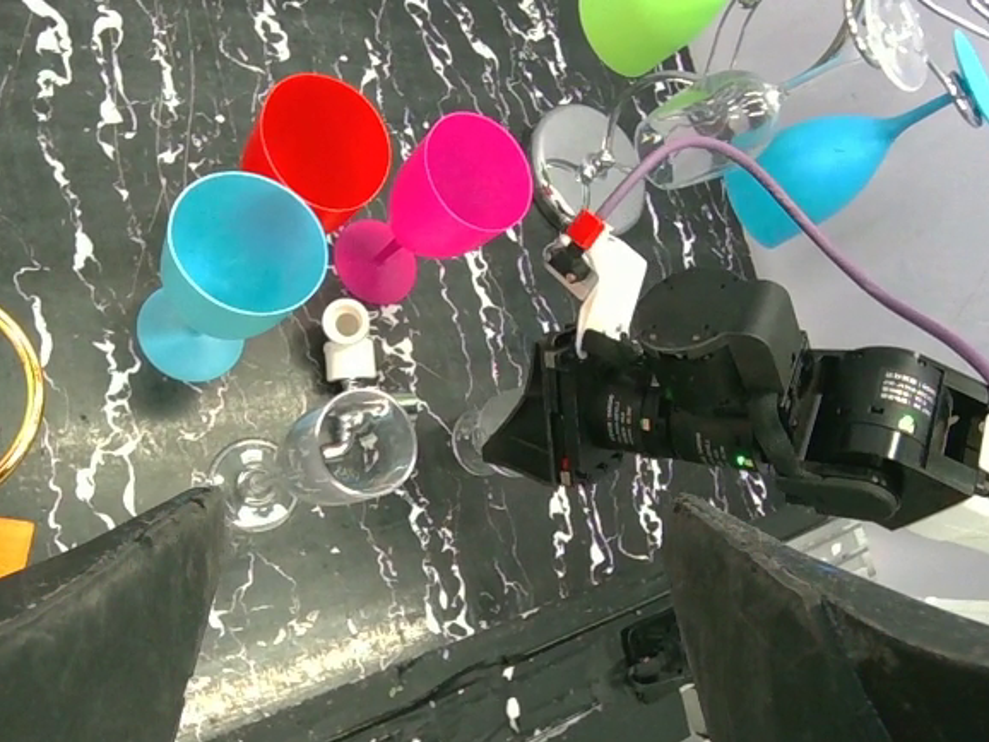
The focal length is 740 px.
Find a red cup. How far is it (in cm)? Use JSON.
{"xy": [317, 146], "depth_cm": 47.6}
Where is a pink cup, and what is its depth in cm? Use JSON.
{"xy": [462, 183], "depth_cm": 53.2}
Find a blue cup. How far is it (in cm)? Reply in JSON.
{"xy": [245, 247], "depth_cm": 45.0}
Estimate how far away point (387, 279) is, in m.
0.613
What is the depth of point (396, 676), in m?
0.566
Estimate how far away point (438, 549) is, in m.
0.601
